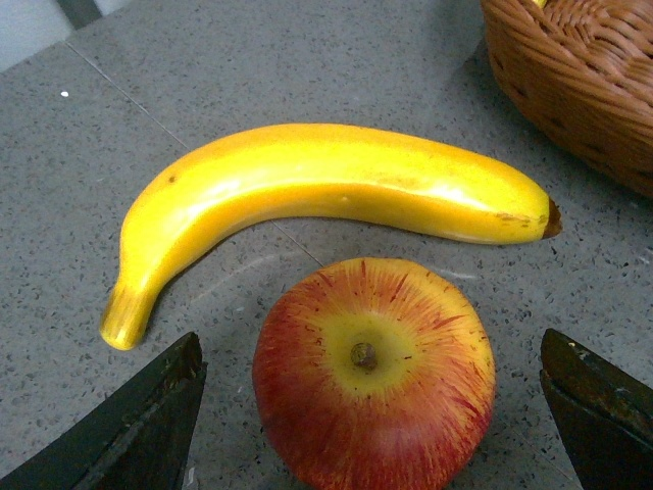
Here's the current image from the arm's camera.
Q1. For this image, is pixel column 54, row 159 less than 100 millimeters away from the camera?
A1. No.

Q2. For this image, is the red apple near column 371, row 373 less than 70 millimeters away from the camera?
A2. No.

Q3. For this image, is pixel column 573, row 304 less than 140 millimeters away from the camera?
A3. No.

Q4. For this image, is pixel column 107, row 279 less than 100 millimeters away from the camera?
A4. No.

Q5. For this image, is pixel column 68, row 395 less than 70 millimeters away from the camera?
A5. No.

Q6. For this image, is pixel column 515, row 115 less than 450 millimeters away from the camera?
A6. Yes.

